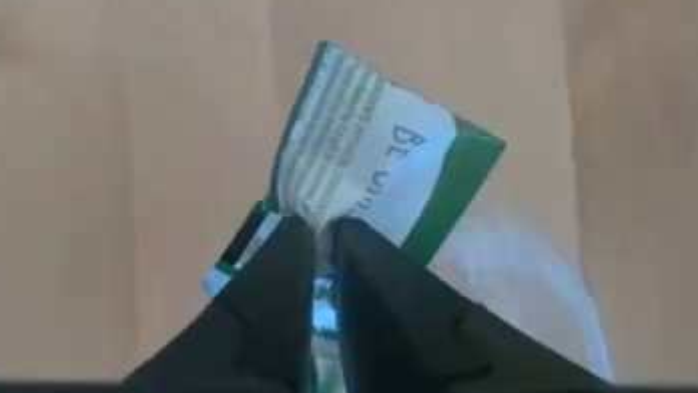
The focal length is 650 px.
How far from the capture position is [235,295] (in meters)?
0.073

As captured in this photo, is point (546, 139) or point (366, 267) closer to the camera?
point (366, 267)

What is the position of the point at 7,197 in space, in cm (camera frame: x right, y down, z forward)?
(-10.6, 0.1, 19.0)

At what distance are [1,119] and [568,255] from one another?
18.4 centimetres

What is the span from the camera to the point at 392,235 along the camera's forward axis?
11.7 centimetres

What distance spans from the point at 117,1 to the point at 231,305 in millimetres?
153

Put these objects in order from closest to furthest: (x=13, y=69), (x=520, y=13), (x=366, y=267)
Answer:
(x=366, y=267) < (x=13, y=69) < (x=520, y=13)

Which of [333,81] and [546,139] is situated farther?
[546,139]

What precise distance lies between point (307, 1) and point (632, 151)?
0.376 ft

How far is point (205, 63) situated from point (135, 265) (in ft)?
0.219

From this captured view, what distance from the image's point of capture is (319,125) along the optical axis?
115 millimetres

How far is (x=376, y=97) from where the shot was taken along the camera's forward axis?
117mm

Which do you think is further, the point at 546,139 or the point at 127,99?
the point at 546,139

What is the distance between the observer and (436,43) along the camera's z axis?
208mm

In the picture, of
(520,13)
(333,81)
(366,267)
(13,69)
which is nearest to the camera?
(366,267)

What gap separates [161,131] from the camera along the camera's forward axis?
0.643 ft

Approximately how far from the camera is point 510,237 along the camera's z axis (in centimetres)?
21.6

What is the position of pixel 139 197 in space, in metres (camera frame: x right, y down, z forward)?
(-0.065, 0.000, 0.196)

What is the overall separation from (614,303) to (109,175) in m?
0.165

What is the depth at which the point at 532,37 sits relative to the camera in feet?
0.698

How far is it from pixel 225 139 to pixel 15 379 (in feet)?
0.337

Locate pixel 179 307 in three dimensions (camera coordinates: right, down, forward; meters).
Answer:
(-0.053, 0.035, 0.201)

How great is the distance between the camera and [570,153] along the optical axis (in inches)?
8.56
